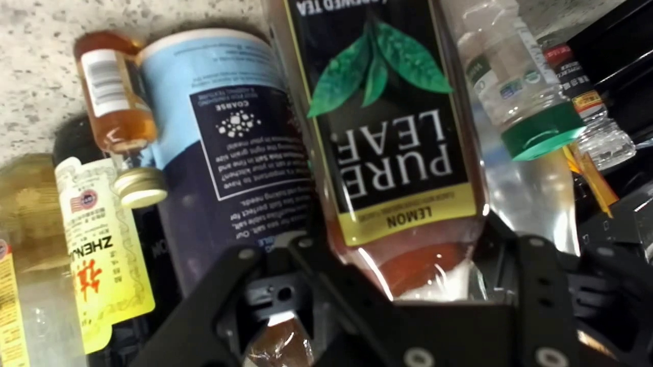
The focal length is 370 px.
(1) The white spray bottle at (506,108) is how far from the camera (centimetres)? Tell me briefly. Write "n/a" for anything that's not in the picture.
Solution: n/a
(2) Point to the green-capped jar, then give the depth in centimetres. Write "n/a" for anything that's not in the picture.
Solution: (530,97), 20.6 centimeters
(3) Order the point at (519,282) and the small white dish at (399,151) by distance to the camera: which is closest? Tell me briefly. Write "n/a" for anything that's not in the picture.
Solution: n/a
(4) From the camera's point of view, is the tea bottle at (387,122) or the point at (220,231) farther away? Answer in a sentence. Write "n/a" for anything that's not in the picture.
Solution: Of the point at (220,231) and the tea bottle at (387,122), the one sitting further away is the point at (220,231).
